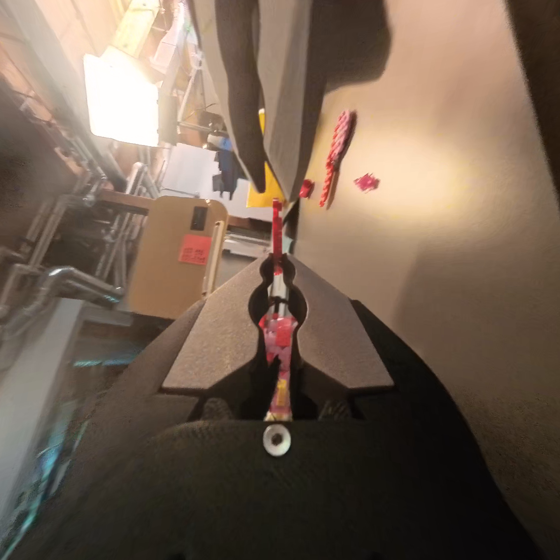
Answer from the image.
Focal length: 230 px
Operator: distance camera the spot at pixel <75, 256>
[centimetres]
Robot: Close to 322.0 centimetres.
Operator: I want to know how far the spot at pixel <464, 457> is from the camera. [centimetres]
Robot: It's 5.1 centimetres away.
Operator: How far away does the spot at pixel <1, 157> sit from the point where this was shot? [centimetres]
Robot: Around 215.9 centimetres.
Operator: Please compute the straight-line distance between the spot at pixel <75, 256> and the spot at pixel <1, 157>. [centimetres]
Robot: About 134.9 centimetres.
